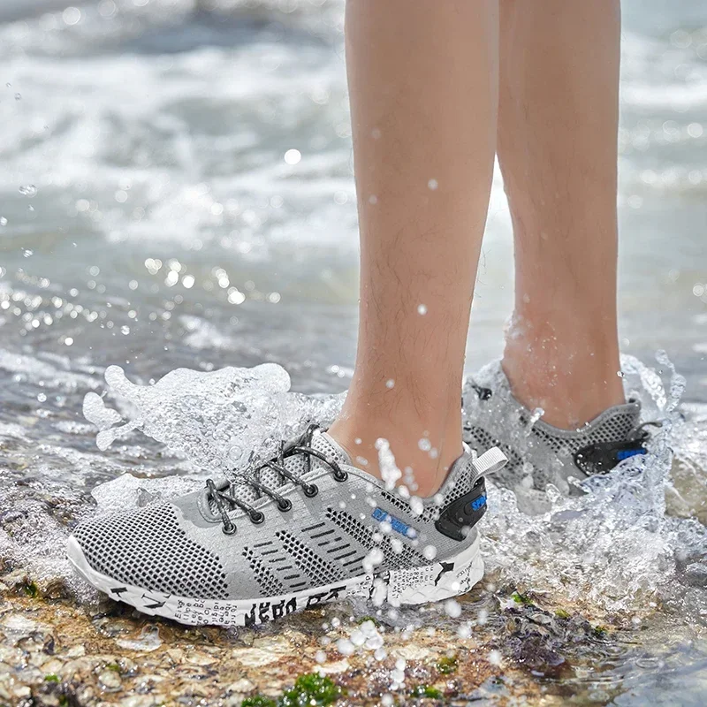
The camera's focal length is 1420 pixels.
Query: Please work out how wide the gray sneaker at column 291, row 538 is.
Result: About 10.5 cm across.
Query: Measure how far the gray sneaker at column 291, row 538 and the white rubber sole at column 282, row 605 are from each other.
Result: Around 4.4 cm.
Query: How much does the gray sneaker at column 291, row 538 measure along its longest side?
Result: 27.7 cm end to end.
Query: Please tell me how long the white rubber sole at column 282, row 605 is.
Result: Somewhere around 26.3 cm.
